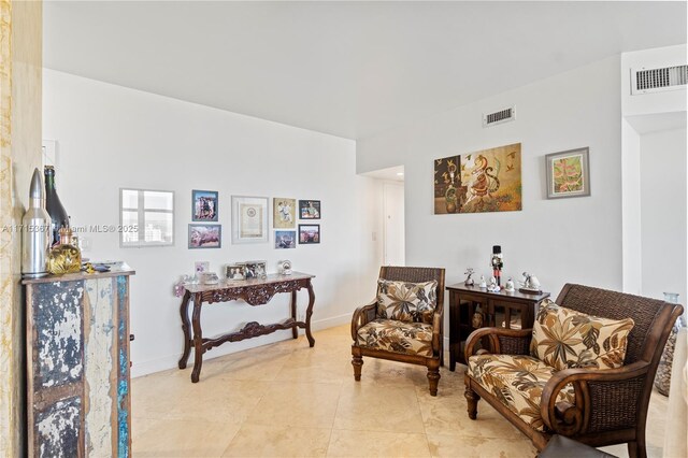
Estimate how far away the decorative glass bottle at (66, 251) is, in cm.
121.8
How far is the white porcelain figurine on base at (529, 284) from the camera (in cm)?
265.7
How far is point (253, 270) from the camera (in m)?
3.43
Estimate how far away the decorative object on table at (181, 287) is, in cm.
306.1
